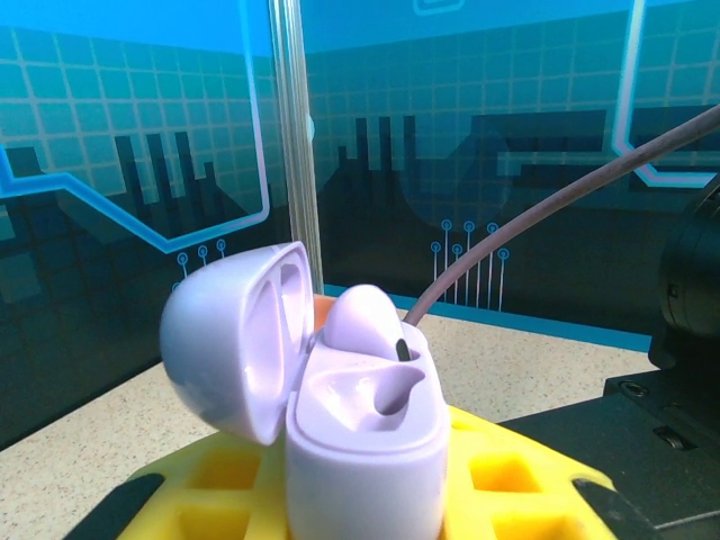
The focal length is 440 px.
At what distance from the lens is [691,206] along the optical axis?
123 millimetres

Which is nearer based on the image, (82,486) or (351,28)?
(82,486)

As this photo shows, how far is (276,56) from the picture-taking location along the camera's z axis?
72.3 cm

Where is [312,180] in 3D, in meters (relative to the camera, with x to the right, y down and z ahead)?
(-0.087, -0.161, 0.798)

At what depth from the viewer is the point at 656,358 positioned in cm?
14.1

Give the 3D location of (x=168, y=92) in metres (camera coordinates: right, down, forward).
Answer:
(-0.253, -0.233, 0.574)

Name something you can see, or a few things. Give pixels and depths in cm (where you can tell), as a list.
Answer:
- grey cable (540, 214)
- lilac case (367, 439): 5.0 cm

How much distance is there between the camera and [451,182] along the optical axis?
0.685 meters

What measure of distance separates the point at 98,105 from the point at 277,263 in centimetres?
55.0

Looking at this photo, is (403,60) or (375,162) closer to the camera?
(403,60)

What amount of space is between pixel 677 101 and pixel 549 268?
10.16 inches

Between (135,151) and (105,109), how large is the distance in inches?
2.22

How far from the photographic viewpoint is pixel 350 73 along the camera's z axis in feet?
2.330

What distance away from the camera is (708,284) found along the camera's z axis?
0.114 meters

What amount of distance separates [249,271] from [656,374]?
12.7 cm

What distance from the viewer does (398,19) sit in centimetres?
64.7

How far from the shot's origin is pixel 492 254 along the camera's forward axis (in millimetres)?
688
